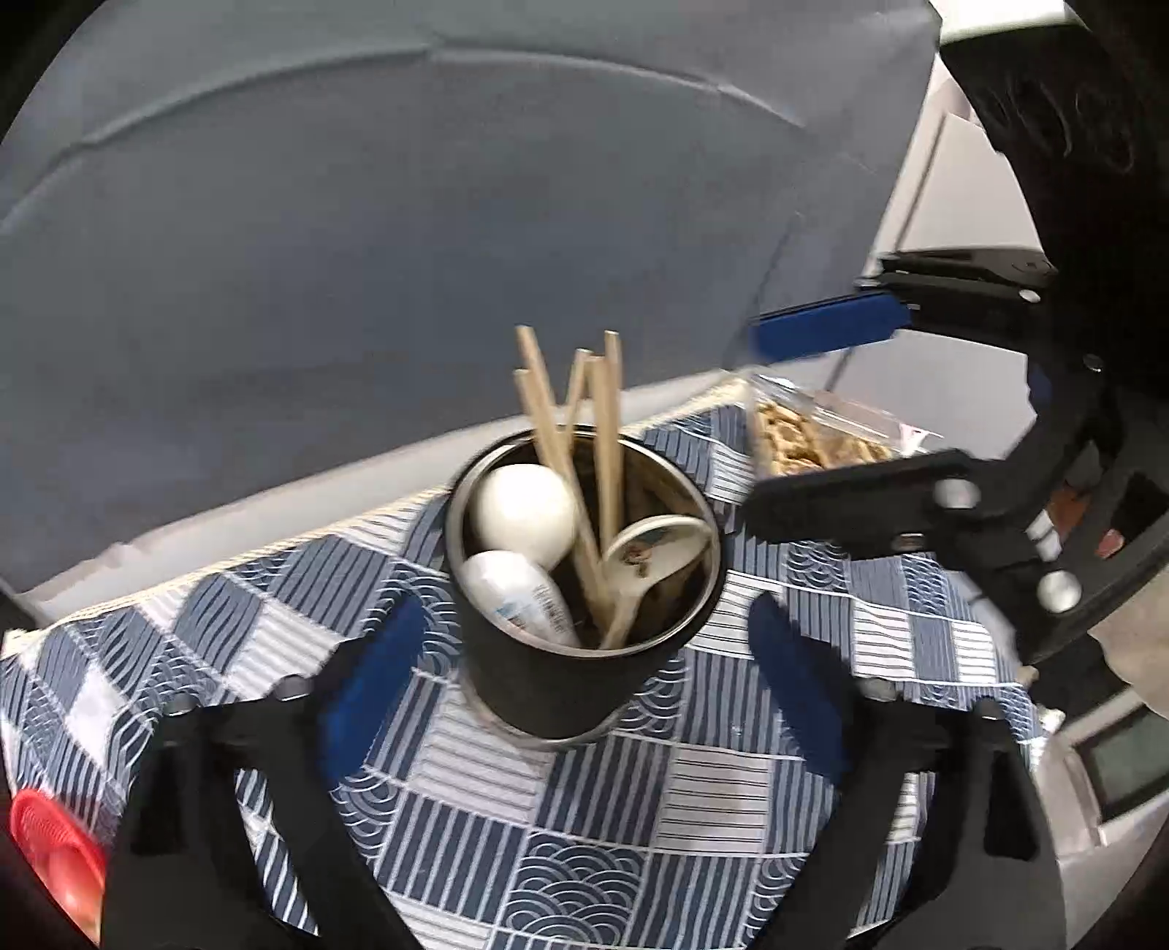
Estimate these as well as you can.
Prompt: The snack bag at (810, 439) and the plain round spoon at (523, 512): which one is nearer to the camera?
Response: Closer: the plain round spoon

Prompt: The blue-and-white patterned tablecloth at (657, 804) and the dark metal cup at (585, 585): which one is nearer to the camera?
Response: Closer: the dark metal cup

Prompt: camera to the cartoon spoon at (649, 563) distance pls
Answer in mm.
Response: About 173 millimeters.

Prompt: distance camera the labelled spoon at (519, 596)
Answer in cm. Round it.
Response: 16 centimeters or so.

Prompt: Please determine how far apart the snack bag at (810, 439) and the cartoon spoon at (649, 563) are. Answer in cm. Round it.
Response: Somewhere around 33 centimeters.

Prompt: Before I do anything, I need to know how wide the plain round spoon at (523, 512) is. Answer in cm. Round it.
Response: It measures about 4 centimeters.

